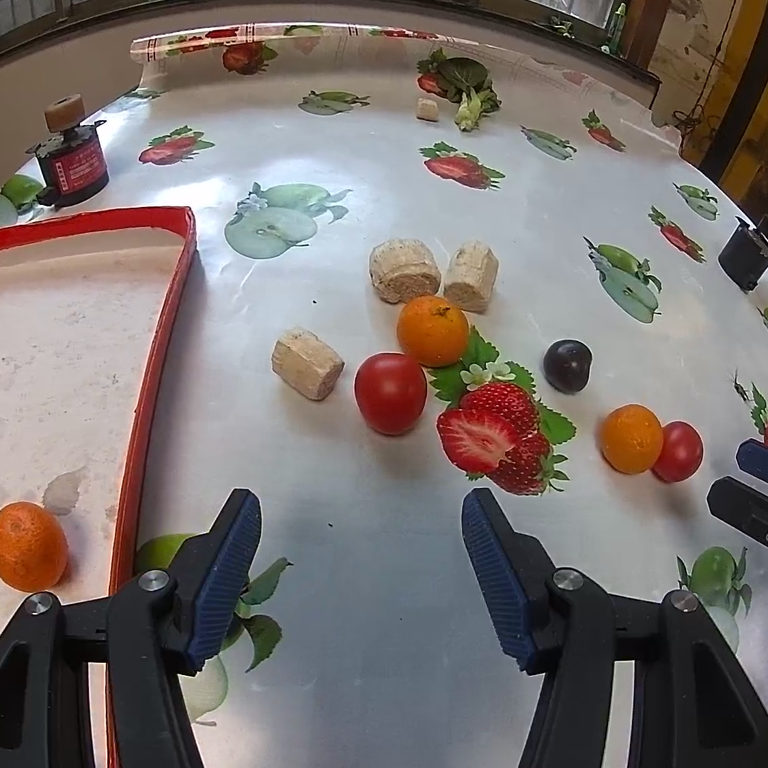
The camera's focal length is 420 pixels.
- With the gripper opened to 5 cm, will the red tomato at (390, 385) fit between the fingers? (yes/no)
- yes
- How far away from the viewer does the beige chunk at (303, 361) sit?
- 17.6 cm
